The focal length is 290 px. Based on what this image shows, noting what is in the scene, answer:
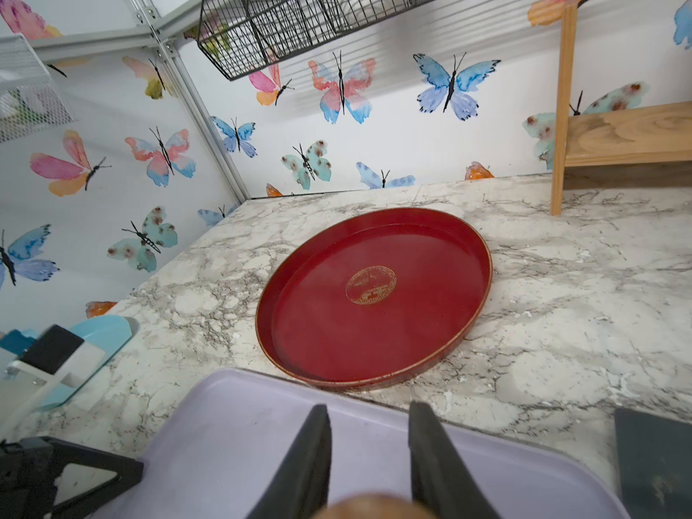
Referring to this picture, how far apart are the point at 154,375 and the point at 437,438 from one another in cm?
43.6

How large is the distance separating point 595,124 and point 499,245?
8.26 inches

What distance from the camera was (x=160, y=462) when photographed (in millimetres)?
290

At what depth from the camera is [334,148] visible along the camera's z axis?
2.201ft

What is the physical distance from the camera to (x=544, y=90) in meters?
0.434

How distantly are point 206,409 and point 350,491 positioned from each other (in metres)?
0.317

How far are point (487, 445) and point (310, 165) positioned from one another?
65.3 cm

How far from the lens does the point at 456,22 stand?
44.5cm

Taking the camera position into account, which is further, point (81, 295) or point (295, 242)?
point (81, 295)

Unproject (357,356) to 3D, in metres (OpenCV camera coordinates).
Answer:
(0.013, 0.096, 0.309)

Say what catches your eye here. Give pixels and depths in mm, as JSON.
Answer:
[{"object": "red tray", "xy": [350, 336], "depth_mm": 333}]

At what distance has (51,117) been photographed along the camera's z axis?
43.9 cm

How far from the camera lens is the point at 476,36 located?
0.443 metres

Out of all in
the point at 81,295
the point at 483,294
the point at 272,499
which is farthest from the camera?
the point at 81,295

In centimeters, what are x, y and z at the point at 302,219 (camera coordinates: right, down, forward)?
(-9.1, -8.2, 63.6)

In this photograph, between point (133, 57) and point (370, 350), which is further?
point (133, 57)

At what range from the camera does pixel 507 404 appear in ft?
0.748

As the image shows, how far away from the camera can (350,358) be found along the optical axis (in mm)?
309
